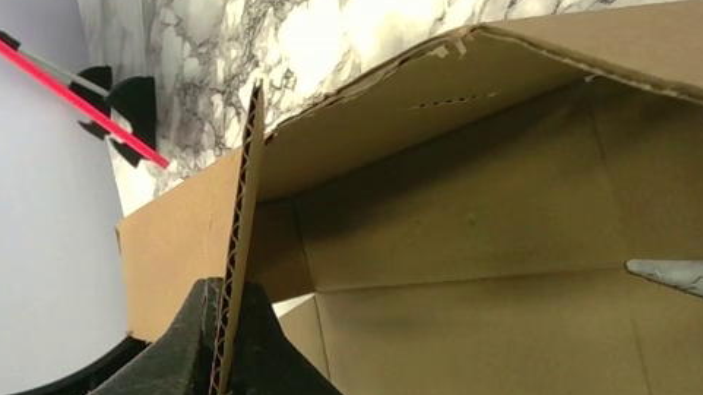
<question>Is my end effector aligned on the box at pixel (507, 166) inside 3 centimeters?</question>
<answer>no</answer>
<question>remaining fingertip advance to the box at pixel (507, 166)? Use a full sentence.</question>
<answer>For the fingertips to be even with the box at pixel (507, 166), the arm must advance 1.9 inches.</answer>
